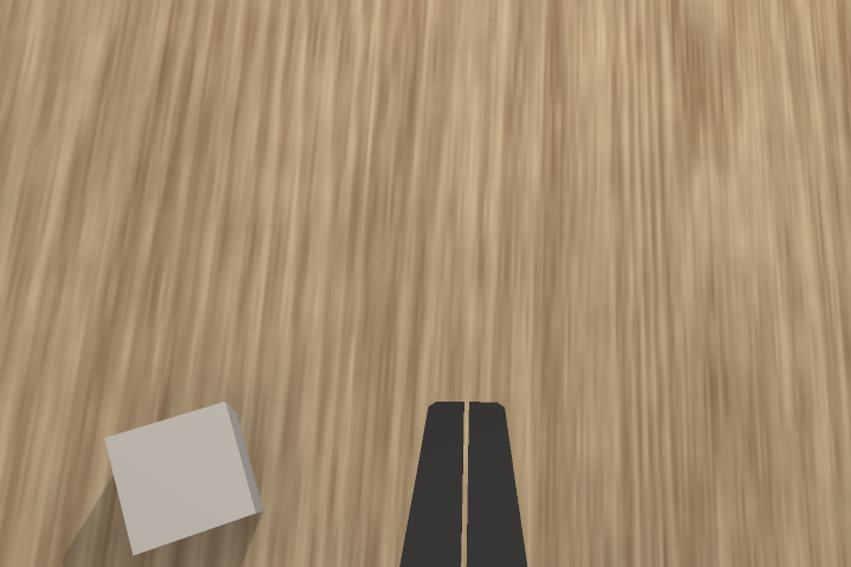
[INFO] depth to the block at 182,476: 27.8 cm
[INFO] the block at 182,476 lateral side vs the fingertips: left
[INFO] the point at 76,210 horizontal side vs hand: left
